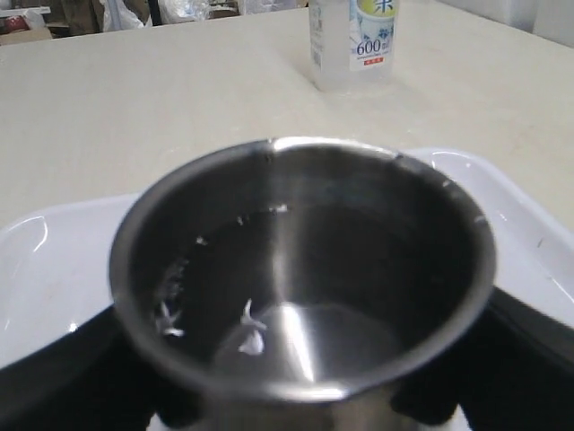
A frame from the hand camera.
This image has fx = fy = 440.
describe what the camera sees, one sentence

A shiny metal cup is close to the camera in front of a white tray on a pale tabletop, with a labelled bottle further back and some clutter in the background.

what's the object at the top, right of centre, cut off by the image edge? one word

Bottle

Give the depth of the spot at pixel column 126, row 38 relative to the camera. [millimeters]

548

